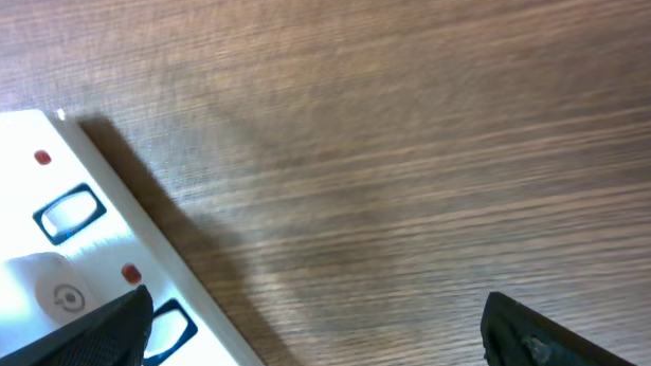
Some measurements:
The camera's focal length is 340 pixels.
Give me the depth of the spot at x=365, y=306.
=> 13.6 cm
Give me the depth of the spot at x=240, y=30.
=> 14.1 cm
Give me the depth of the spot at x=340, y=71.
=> 13.9 cm
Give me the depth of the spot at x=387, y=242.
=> 13.7 cm
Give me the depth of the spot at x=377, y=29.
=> 13.9 cm
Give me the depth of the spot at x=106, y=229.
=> 11.8 cm
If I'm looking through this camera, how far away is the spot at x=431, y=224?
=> 13.6 cm
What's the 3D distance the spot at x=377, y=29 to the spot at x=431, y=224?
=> 8.2 cm
